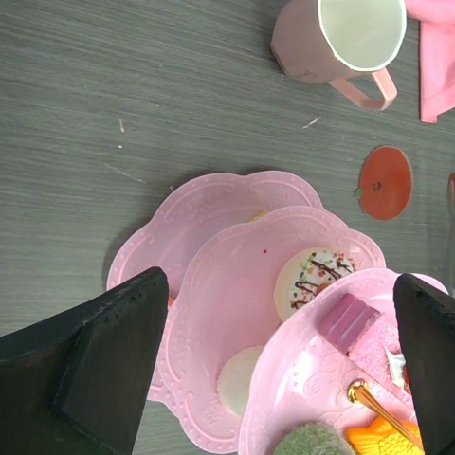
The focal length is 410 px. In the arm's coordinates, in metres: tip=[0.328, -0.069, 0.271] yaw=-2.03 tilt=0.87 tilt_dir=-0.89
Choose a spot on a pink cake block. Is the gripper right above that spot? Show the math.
Pink cake block: at (351, 317)
Going straight down, the gripper lands at: (160, 224)
Gap right in the image ~ 0.054 m
Gap up in the image ~ -0.030 m
Image right, in the arm's axes = (cos(yaw), sin(yaw)) = (cos(-2.03), sin(-2.03)) = (-0.443, -0.896)
Image up, in the arm's axes = (-sin(yaw), cos(yaw)) = (0.896, -0.443)
Move = gap right * image right + gap up * image up = 0.054 * (-0.443, -0.896) + (-0.030) * (0.896, -0.443) = (-0.051, -0.035) m
New position = tip + move = (0.328, -0.069) + (-0.051, -0.035) = (0.277, -0.104) m
Distance to move = sqrt((-0.051)**2 + (-0.035)**2) = 0.062 m
Lined up (within 0.02 m)? 0.062 >= 0.02, so no
